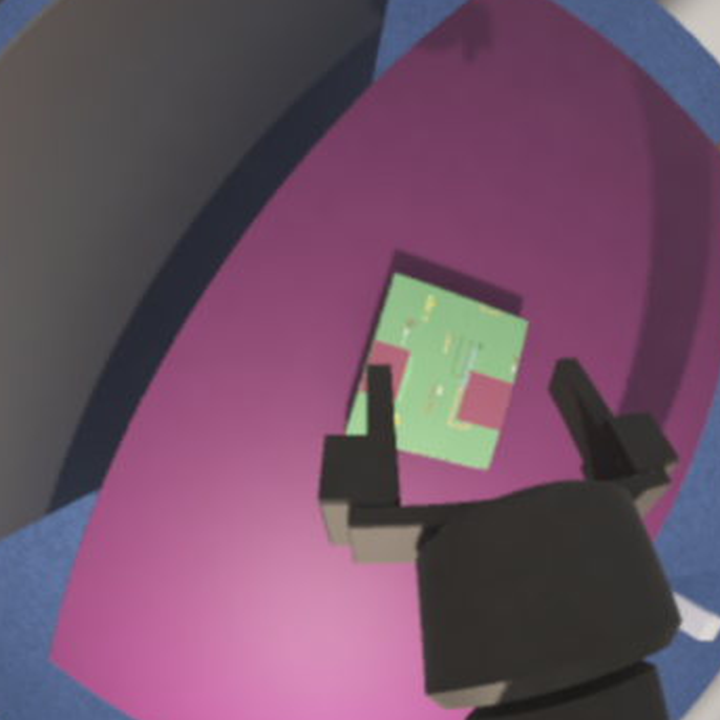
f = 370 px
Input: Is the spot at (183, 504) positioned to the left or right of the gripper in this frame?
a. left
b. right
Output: a.
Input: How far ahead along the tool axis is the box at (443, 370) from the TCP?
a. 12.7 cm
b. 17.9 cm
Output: b.
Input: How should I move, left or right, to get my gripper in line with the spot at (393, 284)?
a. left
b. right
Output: a.
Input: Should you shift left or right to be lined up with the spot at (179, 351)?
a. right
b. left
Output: b.
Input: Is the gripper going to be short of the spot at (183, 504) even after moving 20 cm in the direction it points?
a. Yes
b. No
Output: b.
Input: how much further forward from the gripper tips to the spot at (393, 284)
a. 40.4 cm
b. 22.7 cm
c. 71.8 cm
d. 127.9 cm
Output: b.
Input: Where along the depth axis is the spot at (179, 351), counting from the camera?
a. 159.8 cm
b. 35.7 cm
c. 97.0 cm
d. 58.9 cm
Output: b.
